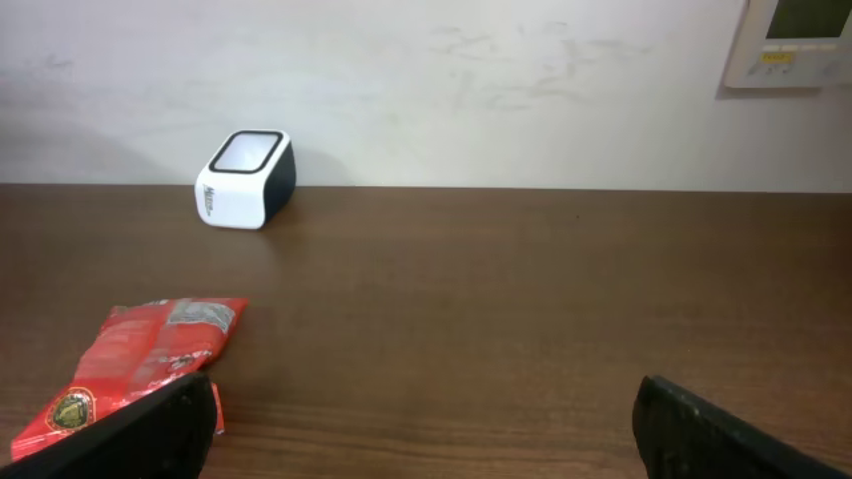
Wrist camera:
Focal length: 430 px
Prompt: Q: lateral offset of the red packet from the end effector's fingertips. In cm, please.
Response: 18.2 cm left

Prompt: how much further does the gripper need to advance to be level with the red packet
In cm, please.
Response: Approximately 16.9 cm

